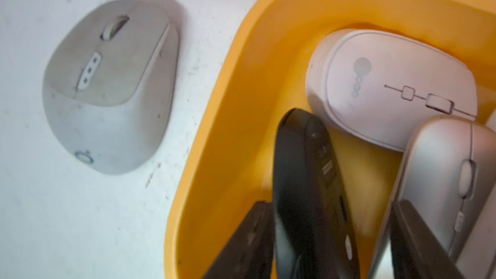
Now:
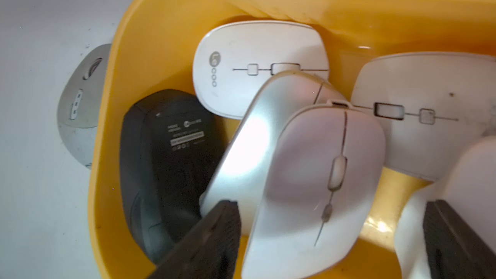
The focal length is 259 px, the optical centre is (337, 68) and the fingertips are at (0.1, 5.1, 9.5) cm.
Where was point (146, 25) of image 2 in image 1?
[278, 11]
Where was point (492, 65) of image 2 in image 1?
out of view
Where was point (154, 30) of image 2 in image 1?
[280, 18]
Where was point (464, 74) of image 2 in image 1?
out of view
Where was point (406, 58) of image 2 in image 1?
out of view
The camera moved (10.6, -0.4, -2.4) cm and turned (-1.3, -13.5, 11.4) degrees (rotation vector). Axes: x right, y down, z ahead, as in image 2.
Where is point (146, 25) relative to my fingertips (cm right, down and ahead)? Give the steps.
In image 1: (278, 11)
Lens distortion: small
Corrected for the turn = (278, 11) rotated by (1.3, 13.5, -11.4) degrees = (329, 13)
Disparity in x = 329 - 146 = 183 px
Pixels from centre = 329 - 337 = -8 px
Depth = (focal length * move right - pixels from centre * move ahead) / disparity = (259 * 10.6 - (-8) * (-2.4)) / 183 = (2745.4 - 19.2) / 183 = 2726.2 / 183 = 14.9 cm
Right of the camera ~ -10.9 cm
Down from the camera ~ -2.3 cm
From the fingertips = (right, down, depth) - fingertips = (-10.9, -2.3, 14.9) - (0.1, 5.1, 9.5) = (-11.0, -7.4, 5.4) cm
Is that point where the fingertips would close? no
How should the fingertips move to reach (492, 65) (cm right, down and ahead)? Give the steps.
In image 1: out of view, so can't triangulate
Depth ~ 11.7 cm
Right of the camera = (x - centre x) * depth / focal length = (492 - 337) * 11.7 / 259 = 7.0 cm
Down from the camera = (y - centre y) * depth / focal length = (65 - 68) * 11.7 / 259 = -0.1 cm
From the fingertips = (right, down, depth) - fingertips = (7.0, -0.1, 11.7) - (0.1, 5.1, 9.5) = (6.9, -5.2, 2.2) cm
Is that point where the fingertips would close? no
